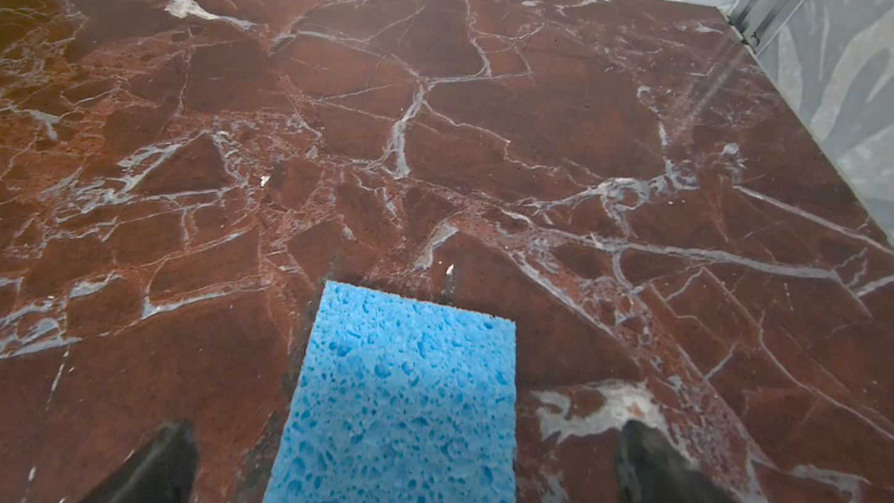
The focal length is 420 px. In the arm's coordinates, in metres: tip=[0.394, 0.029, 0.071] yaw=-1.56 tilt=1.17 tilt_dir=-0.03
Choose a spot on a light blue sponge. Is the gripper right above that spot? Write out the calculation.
Light blue sponge: at (395, 424)
Going straight down, the gripper lands at: (381, 478)
Gap right in the image ≈ 0.004 m
Gap up in the image ≈ 0.015 m
Image right, in the arm's axes = (cos(yaw), sin(yaw)) = (cos(-1.56), sin(-1.56)) = (0.011, -1.000)
Image up, in the arm's axes = (-sin(yaw), cos(yaw)) = (1.000, 0.011)
Move = gap right · image right + gap up · image up = 0.004 · (0.011, -1.000) + 0.015 · (1.000, 0.011) = (0.015, -0.004) m
New position = tip + move = (0.394, 0.029) + (0.015, -0.004) = (0.409, 0.025) m
Distance to move = √(0.015² + (-0.004)²) = 0.016 m
Lined up (within 0.02 m)? 0.016 < 0.02, so yes
